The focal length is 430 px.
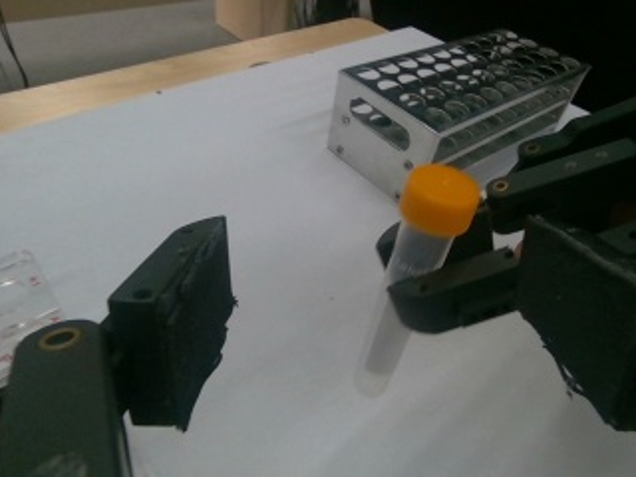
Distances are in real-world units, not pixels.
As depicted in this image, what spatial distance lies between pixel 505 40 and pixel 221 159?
1.006 feet

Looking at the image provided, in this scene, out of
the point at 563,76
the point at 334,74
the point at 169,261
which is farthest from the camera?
the point at 334,74

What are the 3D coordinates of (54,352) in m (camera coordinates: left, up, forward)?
(0.042, -0.018, 0.069)

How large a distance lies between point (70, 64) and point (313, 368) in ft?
6.632

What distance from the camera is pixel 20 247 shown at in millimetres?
275

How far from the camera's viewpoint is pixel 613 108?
14.8 centimetres

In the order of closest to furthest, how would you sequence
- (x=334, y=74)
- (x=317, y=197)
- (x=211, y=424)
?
(x=211, y=424) < (x=317, y=197) < (x=334, y=74)

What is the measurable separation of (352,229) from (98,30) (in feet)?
7.349

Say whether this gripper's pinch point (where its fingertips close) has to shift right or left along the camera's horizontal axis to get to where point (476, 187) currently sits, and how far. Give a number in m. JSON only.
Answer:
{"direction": "right", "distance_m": 0.031}

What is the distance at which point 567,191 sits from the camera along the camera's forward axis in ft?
0.471

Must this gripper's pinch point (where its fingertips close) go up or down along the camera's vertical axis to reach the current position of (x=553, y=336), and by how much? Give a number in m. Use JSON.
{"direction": "down", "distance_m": 0.017}

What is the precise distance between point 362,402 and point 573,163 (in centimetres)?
15.5

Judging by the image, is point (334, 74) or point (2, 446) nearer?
point (2, 446)

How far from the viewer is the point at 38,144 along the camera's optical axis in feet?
1.143

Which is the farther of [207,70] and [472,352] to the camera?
[207,70]

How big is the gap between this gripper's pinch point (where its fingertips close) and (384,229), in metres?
0.217

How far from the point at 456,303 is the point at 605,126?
8.5 centimetres

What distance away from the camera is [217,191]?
13.07 inches

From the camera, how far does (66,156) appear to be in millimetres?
342

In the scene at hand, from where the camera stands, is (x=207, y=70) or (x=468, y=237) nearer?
(x=468, y=237)

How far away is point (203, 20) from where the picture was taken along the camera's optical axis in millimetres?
2256

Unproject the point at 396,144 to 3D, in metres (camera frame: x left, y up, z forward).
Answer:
(-0.059, 0.071, 0.324)

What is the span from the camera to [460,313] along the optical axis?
0.130m

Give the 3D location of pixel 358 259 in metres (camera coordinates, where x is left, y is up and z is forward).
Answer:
(-0.029, -0.014, 0.300)

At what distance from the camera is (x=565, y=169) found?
142 mm

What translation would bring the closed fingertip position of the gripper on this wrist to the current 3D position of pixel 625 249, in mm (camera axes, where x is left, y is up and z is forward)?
(-70, -1, 1)

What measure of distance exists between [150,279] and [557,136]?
0.146m
